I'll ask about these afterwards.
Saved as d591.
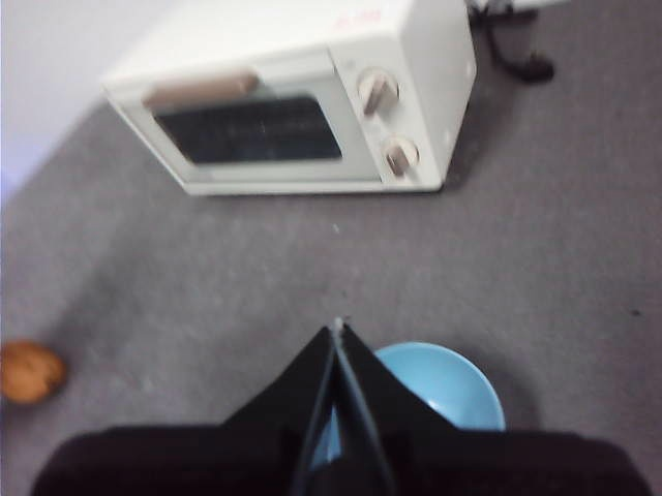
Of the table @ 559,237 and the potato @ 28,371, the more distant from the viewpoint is the potato.
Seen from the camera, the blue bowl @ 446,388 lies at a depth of 0.357 m.
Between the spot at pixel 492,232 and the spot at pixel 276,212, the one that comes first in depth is the spot at pixel 492,232.
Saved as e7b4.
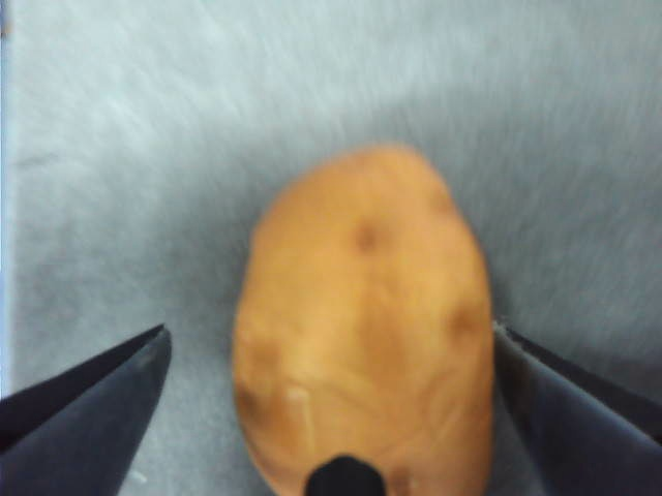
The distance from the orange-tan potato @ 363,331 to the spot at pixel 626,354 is 0.089 m.
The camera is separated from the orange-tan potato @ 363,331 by 0.090 m.
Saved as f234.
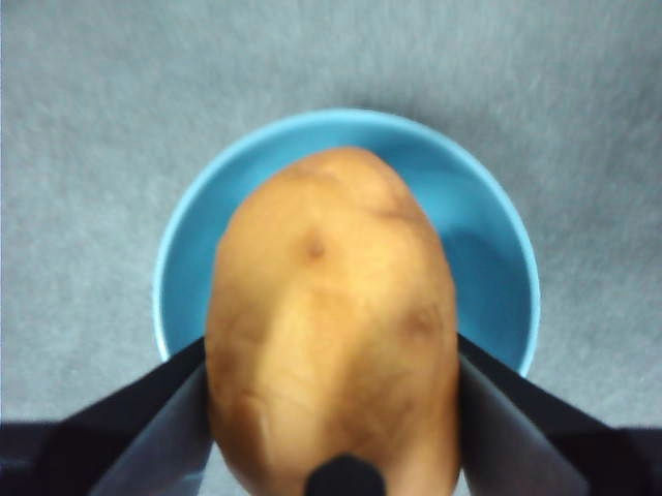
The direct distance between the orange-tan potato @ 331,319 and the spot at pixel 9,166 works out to 0.209 m.
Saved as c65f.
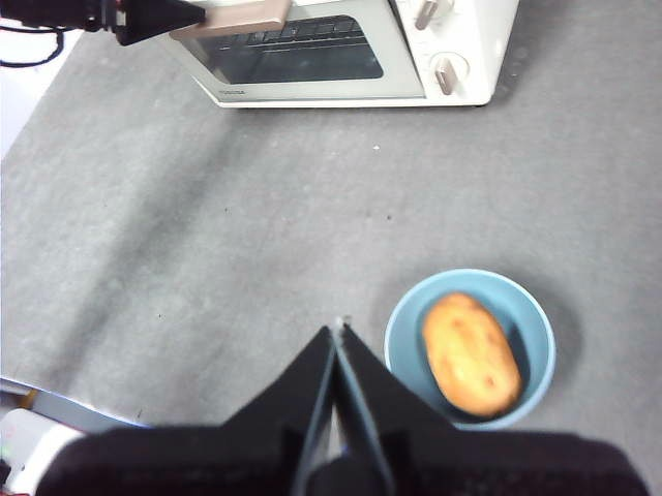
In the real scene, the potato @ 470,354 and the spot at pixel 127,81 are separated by 0.752 m, point to point.
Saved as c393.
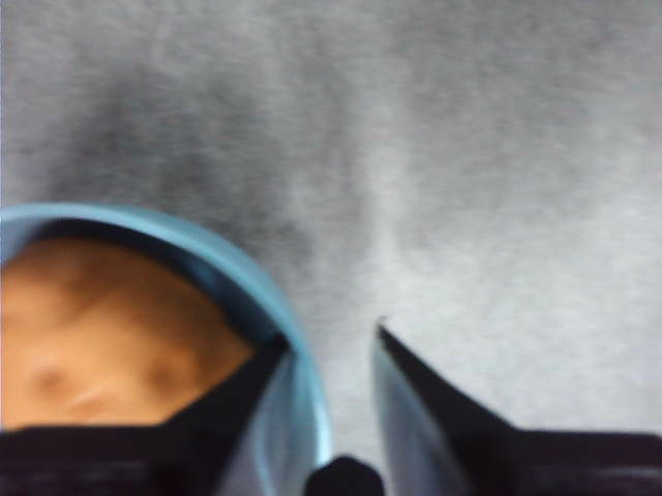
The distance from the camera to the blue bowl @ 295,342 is 0.118 m.
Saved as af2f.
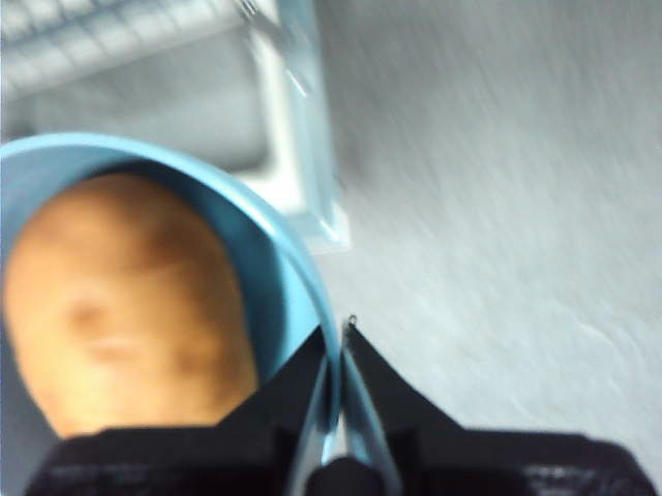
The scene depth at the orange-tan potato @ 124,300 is 0.127 m.
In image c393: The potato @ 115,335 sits 0.129 m from the camera.
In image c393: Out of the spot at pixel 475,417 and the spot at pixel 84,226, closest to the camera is the spot at pixel 475,417.
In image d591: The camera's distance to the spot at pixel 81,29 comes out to 0.985 m.
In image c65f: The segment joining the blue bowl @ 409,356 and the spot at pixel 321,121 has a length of 0.333 m.
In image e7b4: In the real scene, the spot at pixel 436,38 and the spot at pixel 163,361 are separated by 0.148 m, point to point.
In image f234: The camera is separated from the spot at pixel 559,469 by 0.076 m.
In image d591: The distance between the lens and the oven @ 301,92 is 0.438 m.
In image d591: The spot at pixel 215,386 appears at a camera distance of 0.456 m.
